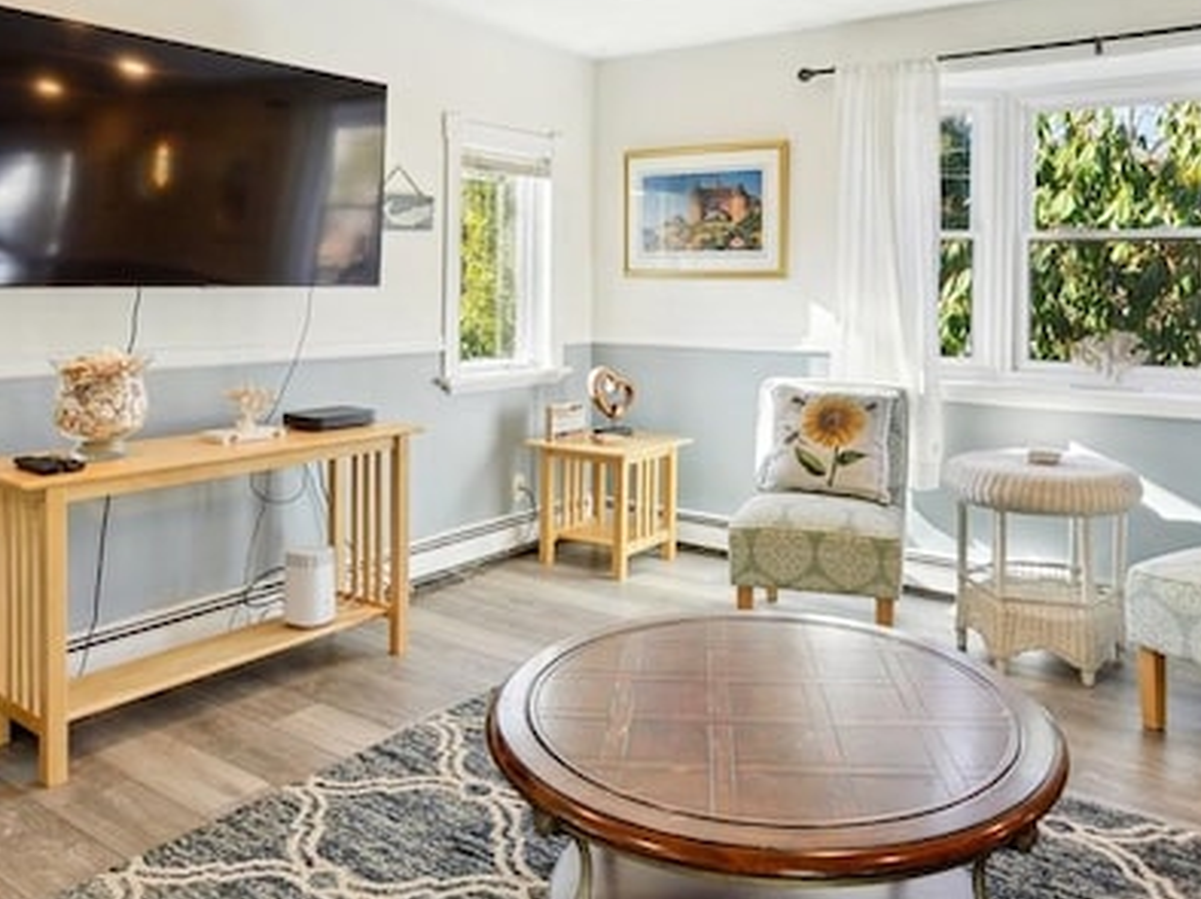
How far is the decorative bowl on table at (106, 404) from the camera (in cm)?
270.5
